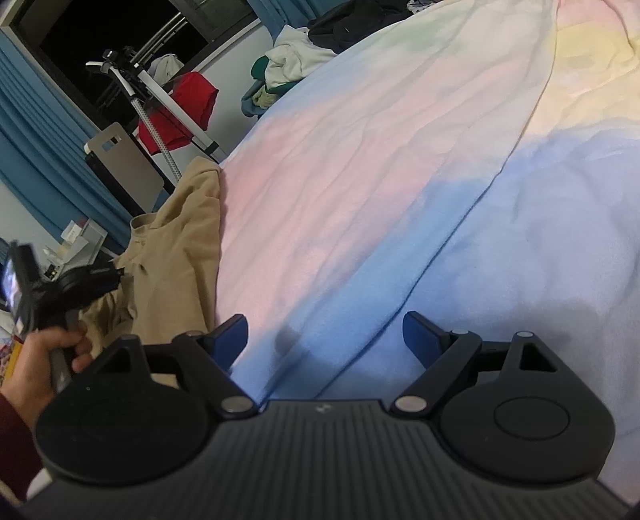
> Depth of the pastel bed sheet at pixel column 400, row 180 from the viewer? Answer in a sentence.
In this image, the depth of the pastel bed sheet at pixel column 400, row 180 is roughly 19.8 cm.
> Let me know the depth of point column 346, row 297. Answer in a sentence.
Point column 346, row 297 appears at a camera distance of 16.4 cm.
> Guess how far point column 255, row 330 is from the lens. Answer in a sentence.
The estimated depth of point column 255, row 330 from the camera is 19.2 cm.
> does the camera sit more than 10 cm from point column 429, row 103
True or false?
True.
